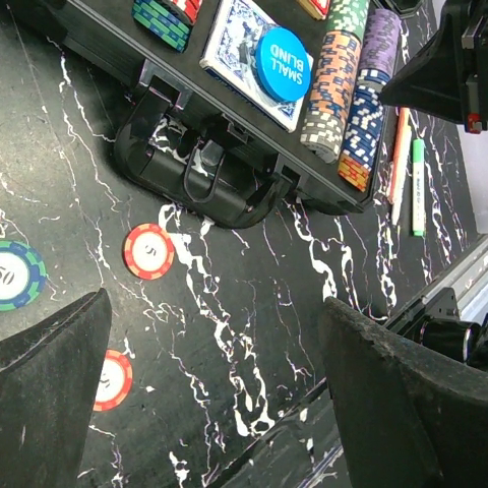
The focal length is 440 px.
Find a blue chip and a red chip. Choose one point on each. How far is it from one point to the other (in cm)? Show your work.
Blue chip: at (284, 66), depth ~ 30.1 cm
Red chip: at (116, 373), depth ~ 29.4 cm
Offset in the image plane ~ 23.7 cm
Depth offset = 30.1 - 29.4 = 0.7 cm
Distance = sqrt(offset in the image plane**2 + depth offset**2) = sqrt(23.7**2 + 0.7**2) = 23.7 cm
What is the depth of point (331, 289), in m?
0.447
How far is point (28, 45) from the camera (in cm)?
26.7
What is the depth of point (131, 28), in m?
0.254
